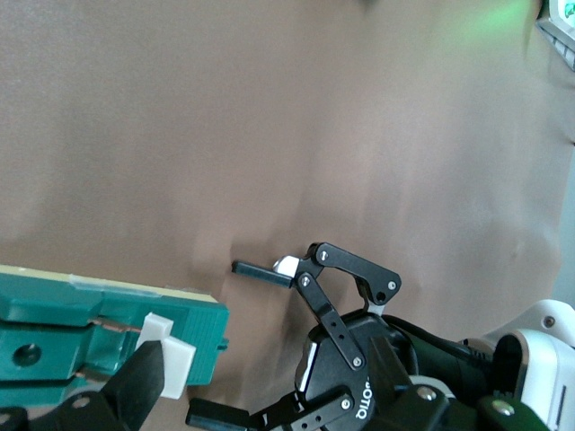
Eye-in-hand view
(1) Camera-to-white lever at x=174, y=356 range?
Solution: That's 0.150 m.
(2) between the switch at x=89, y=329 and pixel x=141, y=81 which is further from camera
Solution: Farther: pixel x=141, y=81
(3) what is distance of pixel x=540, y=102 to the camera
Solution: It's roughly 0.453 m from the lens.
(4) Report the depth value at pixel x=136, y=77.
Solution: Approximately 0.185 m.
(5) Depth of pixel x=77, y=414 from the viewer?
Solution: The depth is 0.097 m.
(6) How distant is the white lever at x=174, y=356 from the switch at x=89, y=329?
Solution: About 0.037 m apart.
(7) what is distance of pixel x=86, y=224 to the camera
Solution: About 0.179 m from the camera.
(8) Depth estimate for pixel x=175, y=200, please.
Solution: Close to 0.203 m.
